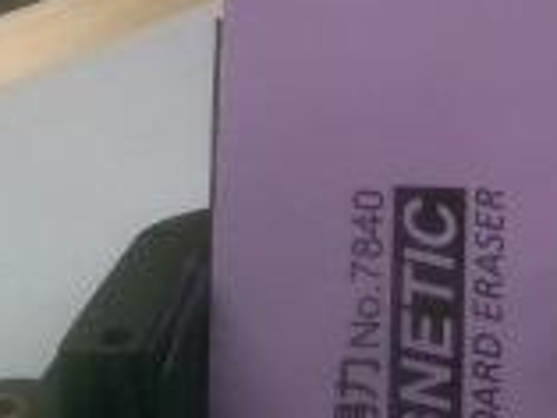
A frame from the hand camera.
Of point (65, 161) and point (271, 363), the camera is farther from point (65, 161).
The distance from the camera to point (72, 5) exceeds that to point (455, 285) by 0.406m.
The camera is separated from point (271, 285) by 0.081m.
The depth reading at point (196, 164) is 0.354m.
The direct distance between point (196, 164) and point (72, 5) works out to 0.190m.
